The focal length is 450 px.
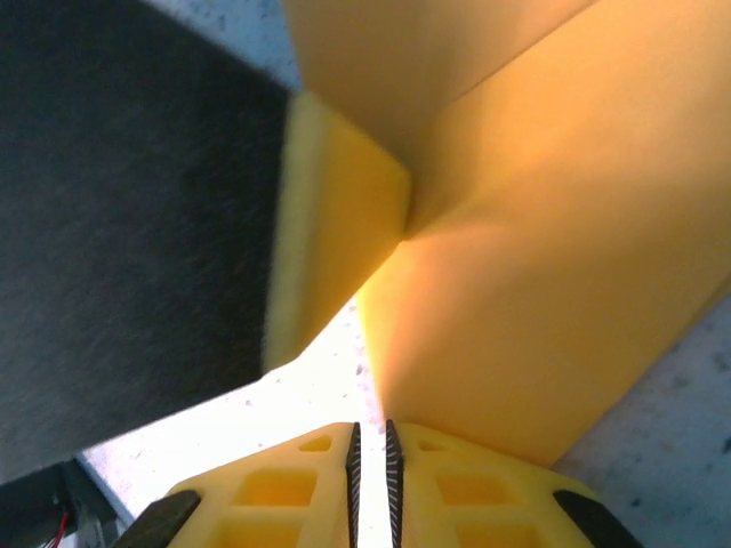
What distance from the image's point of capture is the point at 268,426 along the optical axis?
135mm

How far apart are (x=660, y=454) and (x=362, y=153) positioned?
6.0 centimetres

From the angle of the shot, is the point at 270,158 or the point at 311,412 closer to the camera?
the point at 270,158

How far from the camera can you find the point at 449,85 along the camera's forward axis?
0.07 metres

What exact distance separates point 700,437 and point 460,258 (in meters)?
0.04

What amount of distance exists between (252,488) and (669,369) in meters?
0.06

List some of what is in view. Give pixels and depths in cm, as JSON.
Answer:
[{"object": "paper", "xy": [549, 263], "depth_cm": 6.8}]

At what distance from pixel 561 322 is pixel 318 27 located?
0.07 meters

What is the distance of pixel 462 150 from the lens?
7.4 centimetres

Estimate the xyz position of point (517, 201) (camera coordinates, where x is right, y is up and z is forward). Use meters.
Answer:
(0.023, 0.012, 0.069)

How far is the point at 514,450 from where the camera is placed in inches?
3.09

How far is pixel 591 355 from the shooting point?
0.219 ft

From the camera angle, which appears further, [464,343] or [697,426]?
[464,343]

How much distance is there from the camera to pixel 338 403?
11.0cm

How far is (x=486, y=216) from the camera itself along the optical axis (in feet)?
0.24

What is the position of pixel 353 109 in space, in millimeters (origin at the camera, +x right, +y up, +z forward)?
(-3, 33, 87)

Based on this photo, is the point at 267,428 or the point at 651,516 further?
the point at 267,428

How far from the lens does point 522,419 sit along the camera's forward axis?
76 millimetres
